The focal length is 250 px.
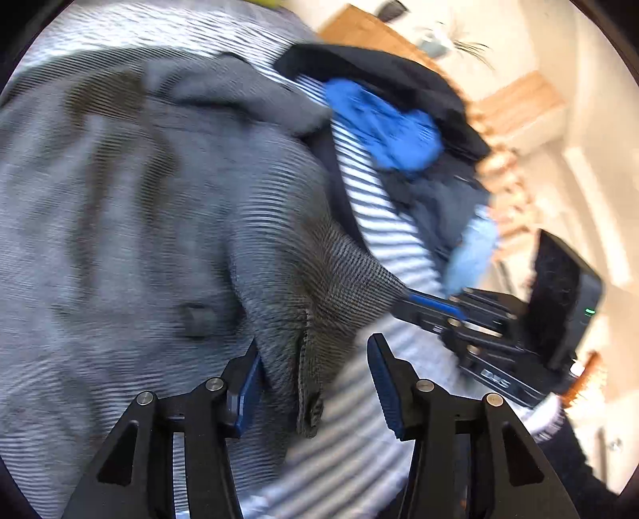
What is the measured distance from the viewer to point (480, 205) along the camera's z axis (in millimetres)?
370

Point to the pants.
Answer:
(159,199)

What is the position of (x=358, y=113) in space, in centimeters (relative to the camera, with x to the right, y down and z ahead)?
(6.1, -27.3, 34.4)

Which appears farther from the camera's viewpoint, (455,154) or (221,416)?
(455,154)

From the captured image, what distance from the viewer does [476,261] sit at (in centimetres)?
37.8

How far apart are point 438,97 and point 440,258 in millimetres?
283

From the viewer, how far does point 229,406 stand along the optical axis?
69 mm

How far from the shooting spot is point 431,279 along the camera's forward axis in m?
0.412

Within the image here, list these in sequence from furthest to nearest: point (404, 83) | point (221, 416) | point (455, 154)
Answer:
1. point (455, 154)
2. point (404, 83)
3. point (221, 416)

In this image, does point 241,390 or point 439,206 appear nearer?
point 241,390

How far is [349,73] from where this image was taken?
30.0cm

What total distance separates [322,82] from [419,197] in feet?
0.966

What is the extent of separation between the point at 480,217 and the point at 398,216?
15.9cm

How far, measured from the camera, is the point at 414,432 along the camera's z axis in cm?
6.3

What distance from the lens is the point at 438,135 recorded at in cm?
32.1

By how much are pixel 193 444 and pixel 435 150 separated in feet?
1.434

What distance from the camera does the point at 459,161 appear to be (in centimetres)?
36.6

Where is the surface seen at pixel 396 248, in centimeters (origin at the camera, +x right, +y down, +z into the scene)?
(11.5, -4.2, 36.1)
